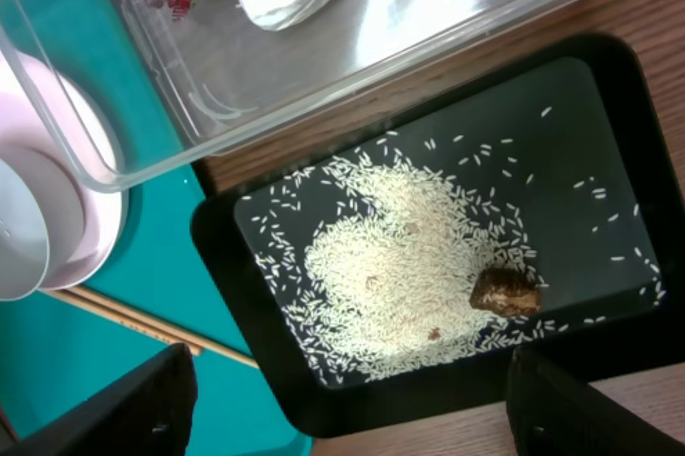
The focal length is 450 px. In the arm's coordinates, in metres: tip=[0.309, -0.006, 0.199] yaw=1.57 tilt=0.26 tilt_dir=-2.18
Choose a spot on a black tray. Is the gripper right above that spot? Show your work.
Black tray: at (664, 207)
Going straight down, the gripper lands at: (418, 173)
Offset right in the picture ≈ 0.135 m
Offset up in the picture ≈ -0.008 m
Picture right, in the arm's axes = (cos(yaw), sin(yaw)) = (cos(1.57), sin(1.57)) = (0.001, 1.000)
Picture up, in the arm's axes = (-sin(yaw), cos(yaw)) = (-1.000, 0.001)
Move = offset right × picture right + offset up × picture up = 0.135 × (0.001, 1.000) + (-0.008) × (-1.000, 0.001) = (0.008, 0.135) m
Goal = tip + move = (0.309, -0.006) + (0.008, 0.135) = (0.317, 0.129) m
Distance to move = √(0.008² + 0.135²) = 0.135 m
Lined up (within 0.02 m)? 0.135 ≥ 0.02, so no
